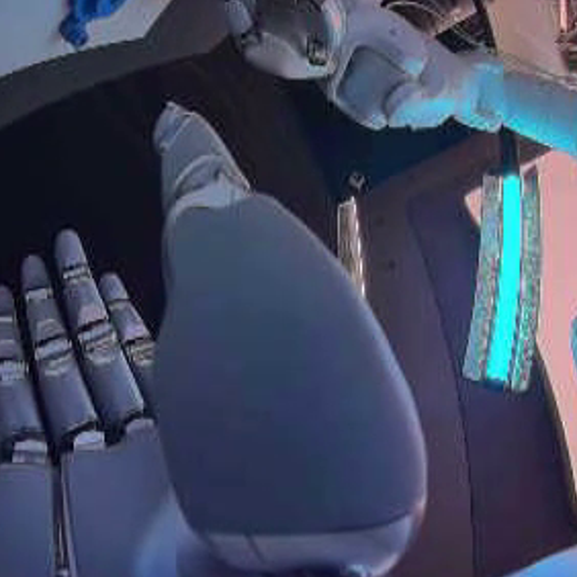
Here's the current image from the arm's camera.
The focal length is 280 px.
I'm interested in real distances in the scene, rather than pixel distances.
From the spot at x=5, y=3 to the spot at x=395, y=232 it is 286.2 cm.
In camera coordinates, the spot at x=5, y=3 has a depth of 6.4 cm.
The spot at x=402, y=213 is at a depth of 273.4 cm.
In the real scene, the spot at x=377, y=183 and the spot at x=15, y=7 are separated by 335.4 cm, point to point.
The camera sees the spot at x=15, y=7 at a depth of 7.4 cm.
The spot at x=170, y=23 is at a depth of 31.0 cm.
